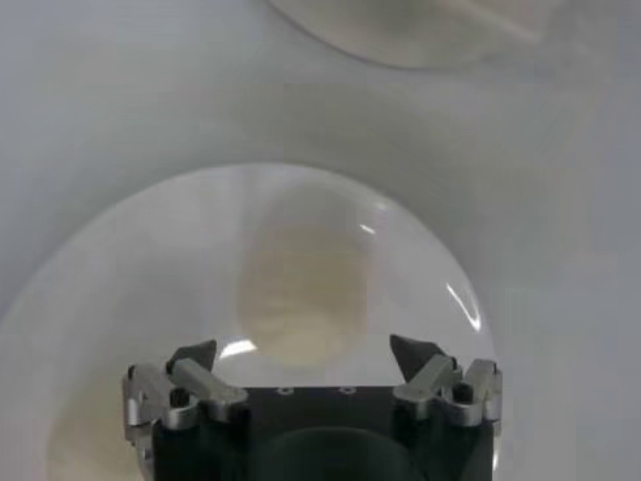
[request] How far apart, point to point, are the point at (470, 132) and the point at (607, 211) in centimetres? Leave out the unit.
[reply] 13.7
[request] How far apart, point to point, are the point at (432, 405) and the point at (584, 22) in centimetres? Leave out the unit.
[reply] 34.7
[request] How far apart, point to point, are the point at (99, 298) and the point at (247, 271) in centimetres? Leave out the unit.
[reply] 8.3
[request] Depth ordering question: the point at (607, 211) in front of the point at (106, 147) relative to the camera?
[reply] no
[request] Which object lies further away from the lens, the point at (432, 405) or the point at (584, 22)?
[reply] point at (584, 22)
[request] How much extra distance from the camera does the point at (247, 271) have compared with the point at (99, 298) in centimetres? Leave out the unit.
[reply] 3.4
